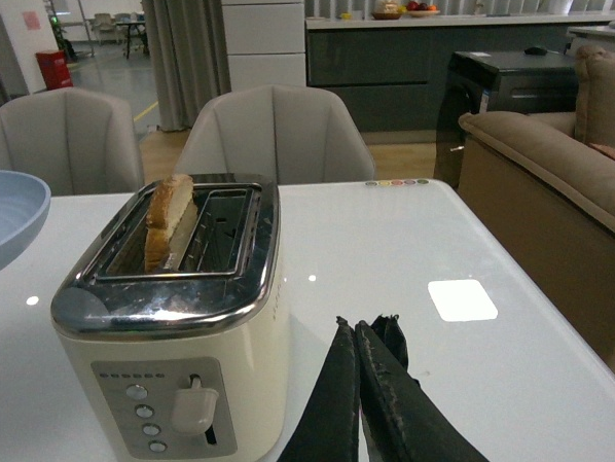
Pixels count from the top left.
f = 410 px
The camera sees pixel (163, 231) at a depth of 320 mm.
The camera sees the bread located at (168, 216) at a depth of 322 mm.
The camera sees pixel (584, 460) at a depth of 362 mm.
